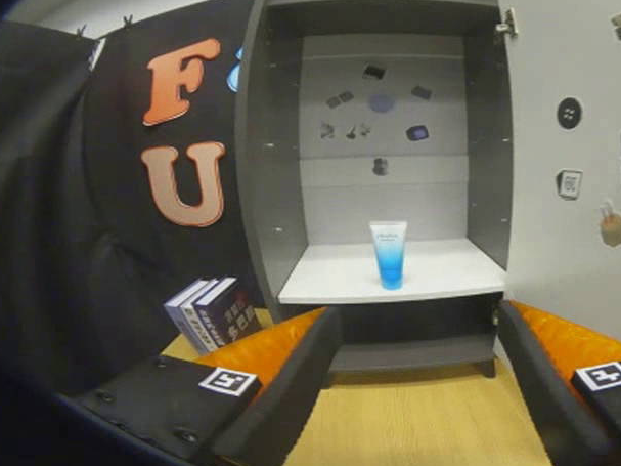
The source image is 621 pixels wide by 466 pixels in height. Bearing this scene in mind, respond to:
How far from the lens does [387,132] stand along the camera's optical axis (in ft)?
2.285

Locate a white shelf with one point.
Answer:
(432, 271)

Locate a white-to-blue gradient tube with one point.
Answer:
[390,254]

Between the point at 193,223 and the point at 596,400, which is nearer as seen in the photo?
the point at 596,400

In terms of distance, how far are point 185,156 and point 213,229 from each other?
0.811 feet

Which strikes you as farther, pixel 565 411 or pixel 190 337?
pixel 190 337

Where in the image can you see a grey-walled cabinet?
(274, 154)

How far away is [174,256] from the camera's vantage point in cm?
99.2

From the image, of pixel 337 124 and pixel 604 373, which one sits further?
pixel 337 124

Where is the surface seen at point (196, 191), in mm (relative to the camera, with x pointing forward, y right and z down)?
(918, -330, -124)

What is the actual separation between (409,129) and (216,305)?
593mm

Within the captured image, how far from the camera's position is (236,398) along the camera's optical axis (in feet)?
0.270

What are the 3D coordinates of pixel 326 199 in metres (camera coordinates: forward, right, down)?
(0.765, 0.036, -0.088)

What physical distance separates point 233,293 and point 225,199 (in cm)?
33.0

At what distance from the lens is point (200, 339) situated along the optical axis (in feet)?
2.196

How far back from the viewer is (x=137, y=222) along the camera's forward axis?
3.176 ft

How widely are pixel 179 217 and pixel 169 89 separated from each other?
1.380 ft

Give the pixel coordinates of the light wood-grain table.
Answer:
(411, 429)

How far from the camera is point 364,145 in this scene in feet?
2.342

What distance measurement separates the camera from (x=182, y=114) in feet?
2.824

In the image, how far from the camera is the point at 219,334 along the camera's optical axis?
0.649 meters
